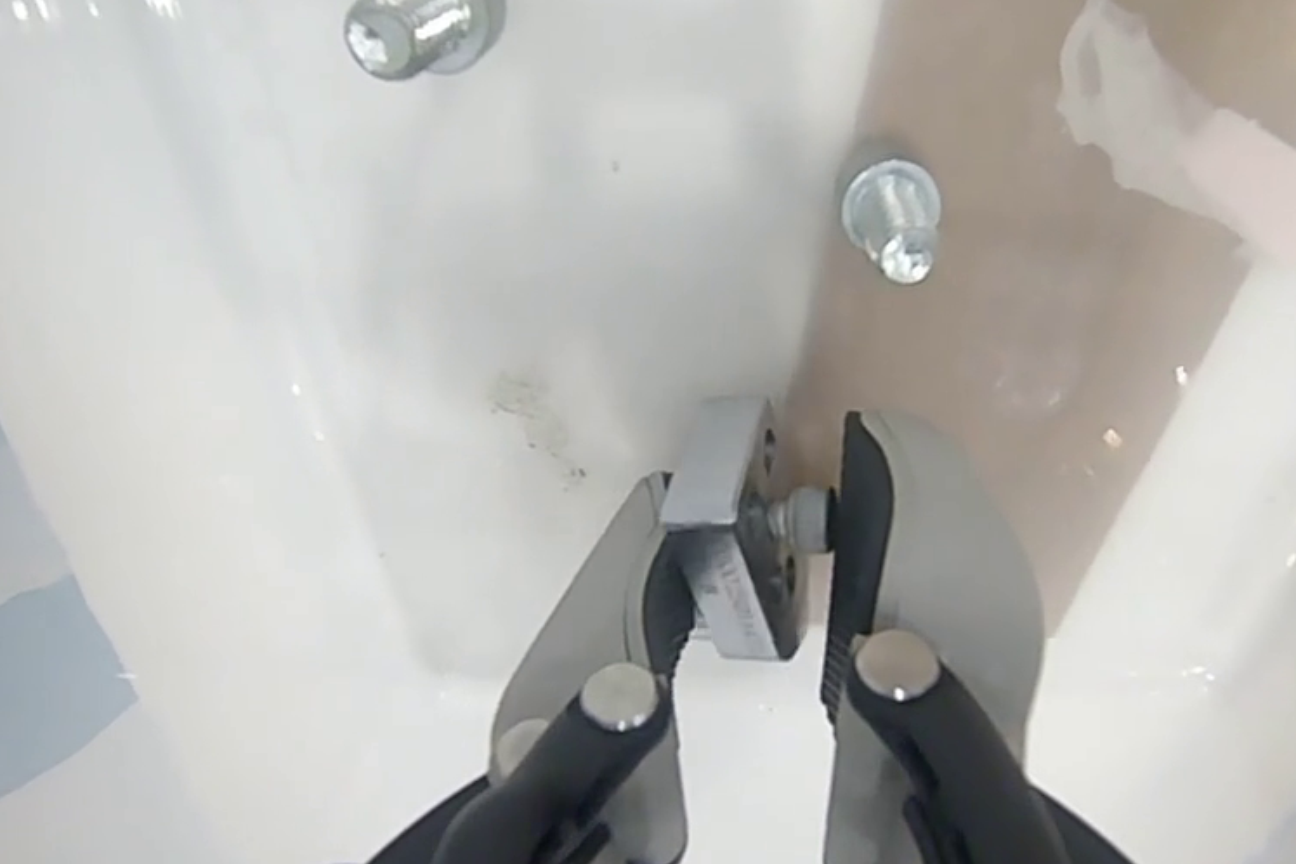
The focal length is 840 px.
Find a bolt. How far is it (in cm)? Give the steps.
Pixel: (892, 202)
Opposite edges: (890, 158), (890, 278)
Size in the image = 278 − 158 = 120 px
Real size ≈ 1.4 cm
Distance = focal length × real size ÷ size in the image = 840 × 1.4 ÷ 120 = 9.8 cm
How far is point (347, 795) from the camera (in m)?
0.190
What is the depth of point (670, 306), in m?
0.119
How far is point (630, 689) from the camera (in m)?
0.087
